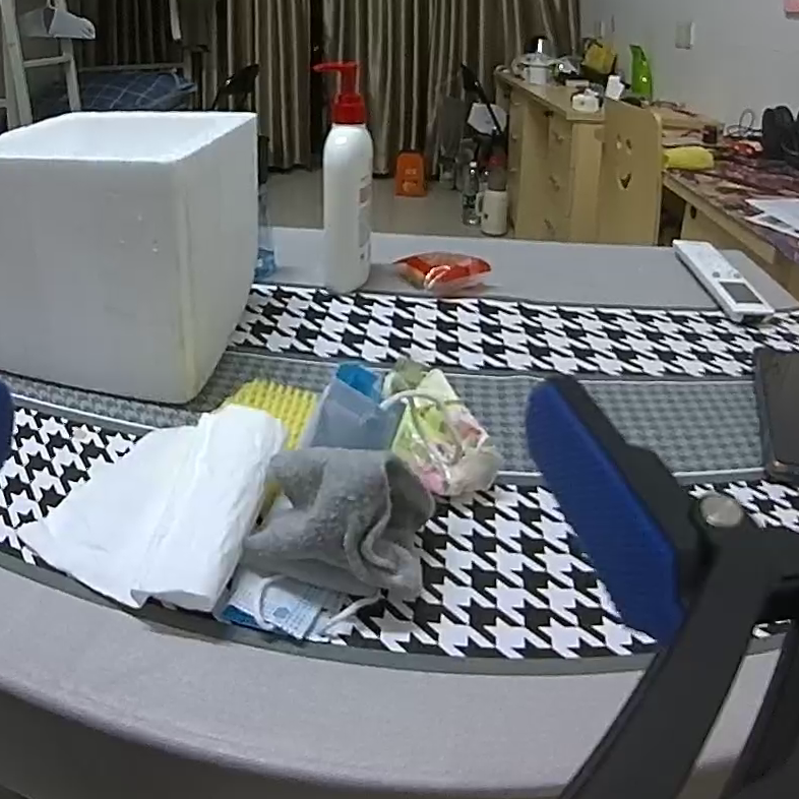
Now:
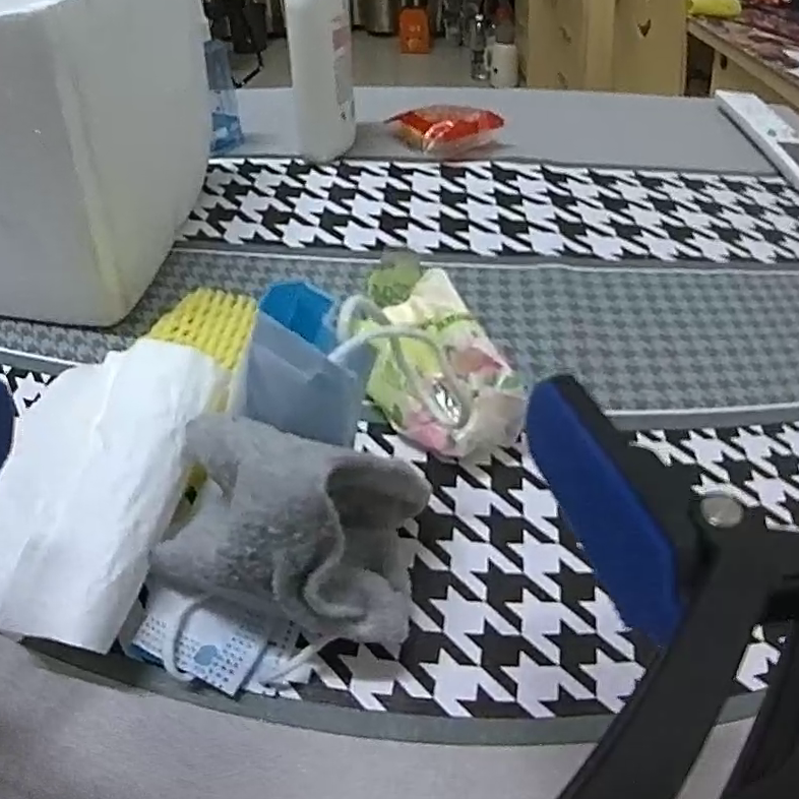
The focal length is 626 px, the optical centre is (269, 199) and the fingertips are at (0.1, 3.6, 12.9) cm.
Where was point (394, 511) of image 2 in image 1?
[410, 518]
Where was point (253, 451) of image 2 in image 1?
[333, 456]
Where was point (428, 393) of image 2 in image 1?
[431, 450]
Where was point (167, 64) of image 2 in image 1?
[238, 206]
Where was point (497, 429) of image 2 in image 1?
[479, 476]
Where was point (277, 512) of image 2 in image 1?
[353, 485]
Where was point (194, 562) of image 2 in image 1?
[283, 538]
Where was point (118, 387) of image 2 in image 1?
[215, 434]
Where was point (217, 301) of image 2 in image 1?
[270, 389]
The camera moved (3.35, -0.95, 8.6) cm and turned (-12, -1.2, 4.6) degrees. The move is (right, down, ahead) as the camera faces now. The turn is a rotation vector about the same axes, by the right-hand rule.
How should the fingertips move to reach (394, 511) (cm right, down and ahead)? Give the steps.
Same point in image 1: (410, 518)
Lens distortion: too large to triangulate
Depth ≈ 13.6 cm
Right of the camera ≈ 3.0 cm
Down from the camera ≈ 7.6 cm
Offset = (right, down, depth) - fingertips = (3.0, 7.6, 13.6) - (0.1, 3.6, 12.9) = (2.9, 4.0, 0.7) cm
Between the fingers? no
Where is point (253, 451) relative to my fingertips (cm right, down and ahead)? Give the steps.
Same point in image 1: (333, 456)
Lens distortion: too large to triangulate
Depth ≈ 11.7 cm
Right of the camera ≈ -0.3 cm
Down from the camera ≈ 5.0 cm
Offset = (right, down, depth) - fingertips = (-0.3, 5.0, 11.7) - (0.1, 3.6, 12.9) = (-0.4, 1.4, -1.2) cm
Between the fingers? yes
